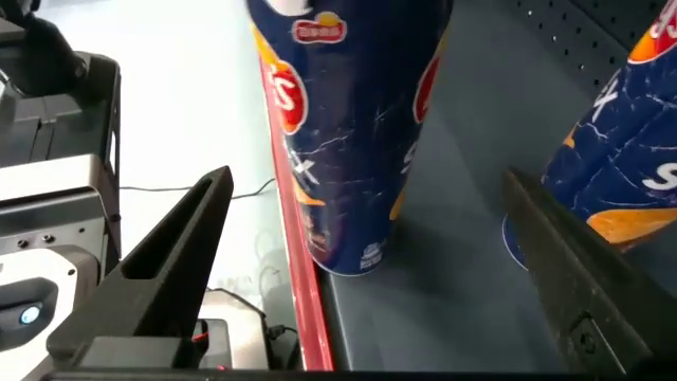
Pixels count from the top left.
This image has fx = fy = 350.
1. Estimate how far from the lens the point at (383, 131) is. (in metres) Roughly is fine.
0.12 metres
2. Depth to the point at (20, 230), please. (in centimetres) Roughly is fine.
41 centimetres
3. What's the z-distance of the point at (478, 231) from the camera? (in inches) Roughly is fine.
10 inches
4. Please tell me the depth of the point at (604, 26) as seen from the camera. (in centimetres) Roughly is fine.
29 centimetres
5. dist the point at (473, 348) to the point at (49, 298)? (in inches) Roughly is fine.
16 inches
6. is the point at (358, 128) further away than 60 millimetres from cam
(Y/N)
Y
